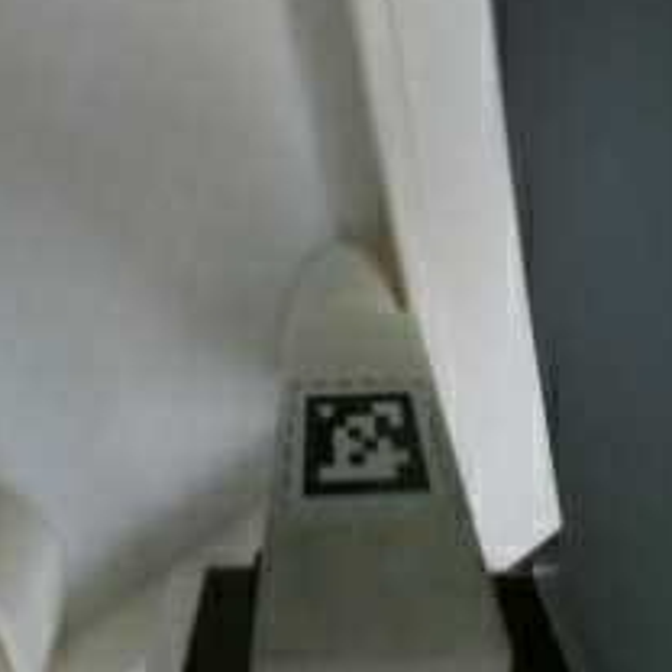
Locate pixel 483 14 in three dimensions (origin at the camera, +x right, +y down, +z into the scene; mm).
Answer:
(32, -39, 112)

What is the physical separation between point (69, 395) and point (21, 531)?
0.028m

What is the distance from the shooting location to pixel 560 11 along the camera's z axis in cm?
14.0

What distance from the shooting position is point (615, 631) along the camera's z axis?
0.185 m

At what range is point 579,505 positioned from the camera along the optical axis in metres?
0.173

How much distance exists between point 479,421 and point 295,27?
7.6 cm

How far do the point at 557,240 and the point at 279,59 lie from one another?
0.285 feet

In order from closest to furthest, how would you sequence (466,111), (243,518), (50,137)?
(466,111) < (50,137) < (243,518)

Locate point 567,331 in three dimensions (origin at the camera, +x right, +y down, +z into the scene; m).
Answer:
(0.072, -0.001, 0.159)

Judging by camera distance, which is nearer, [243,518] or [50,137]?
[50,137]

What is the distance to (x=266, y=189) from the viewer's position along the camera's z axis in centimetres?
14.4

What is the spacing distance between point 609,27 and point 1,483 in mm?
194

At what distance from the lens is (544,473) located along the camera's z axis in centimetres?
13.7

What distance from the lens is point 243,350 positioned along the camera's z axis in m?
0.153

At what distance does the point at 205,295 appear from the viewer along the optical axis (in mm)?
149

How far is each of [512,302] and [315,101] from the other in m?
0.060

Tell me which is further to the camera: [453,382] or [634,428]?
[634,428]

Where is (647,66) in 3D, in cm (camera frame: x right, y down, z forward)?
(8.8, -4.3, 14.4)

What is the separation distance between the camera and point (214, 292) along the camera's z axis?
5.87 inches

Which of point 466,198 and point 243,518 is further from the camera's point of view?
point 243,518

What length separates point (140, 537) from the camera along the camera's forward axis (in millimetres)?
164

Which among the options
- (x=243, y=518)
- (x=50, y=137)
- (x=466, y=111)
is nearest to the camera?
(x=466, y=111)
